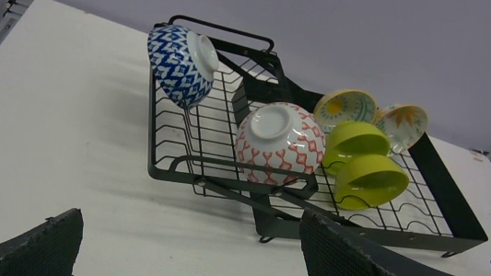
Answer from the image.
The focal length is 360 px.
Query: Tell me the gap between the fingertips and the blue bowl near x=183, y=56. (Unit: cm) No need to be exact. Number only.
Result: 33
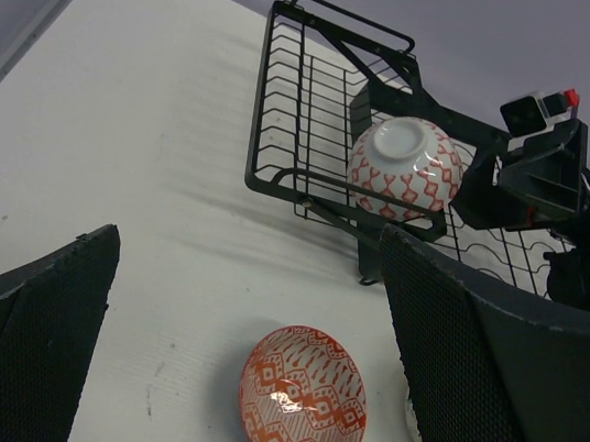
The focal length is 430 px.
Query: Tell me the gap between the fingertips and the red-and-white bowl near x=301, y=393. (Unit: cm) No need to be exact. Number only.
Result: 27
